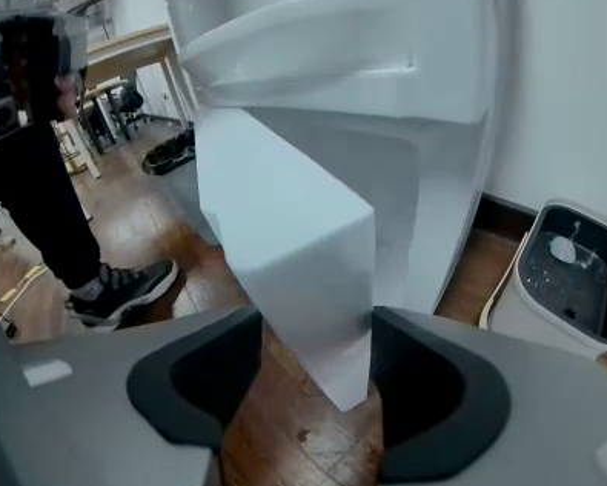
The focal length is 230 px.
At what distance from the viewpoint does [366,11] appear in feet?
0.190

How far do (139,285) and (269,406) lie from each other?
1.378 ft

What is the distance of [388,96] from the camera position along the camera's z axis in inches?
3.37

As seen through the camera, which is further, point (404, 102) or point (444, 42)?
point (404, 102)

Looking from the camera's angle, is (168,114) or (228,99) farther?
(168,114)

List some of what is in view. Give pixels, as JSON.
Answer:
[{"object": "white rounded tub", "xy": [577, 277]}]

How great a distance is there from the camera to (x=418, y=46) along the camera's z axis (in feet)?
0.202

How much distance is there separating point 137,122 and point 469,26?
4.244 m

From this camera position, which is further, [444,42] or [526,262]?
[526,262]

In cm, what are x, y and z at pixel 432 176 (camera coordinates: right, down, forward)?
(8.5, -4.2, 13.4)

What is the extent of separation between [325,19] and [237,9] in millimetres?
149

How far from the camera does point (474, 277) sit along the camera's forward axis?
1.269ft

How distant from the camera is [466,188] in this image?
0.121 m

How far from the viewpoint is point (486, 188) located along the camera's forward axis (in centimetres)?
38.4

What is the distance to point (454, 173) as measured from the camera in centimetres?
12.1

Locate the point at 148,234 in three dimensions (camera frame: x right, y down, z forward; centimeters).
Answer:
(-57.0, -1.2, 78.0)

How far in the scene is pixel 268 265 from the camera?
0.222 ft

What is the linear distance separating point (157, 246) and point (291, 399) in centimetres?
63.2
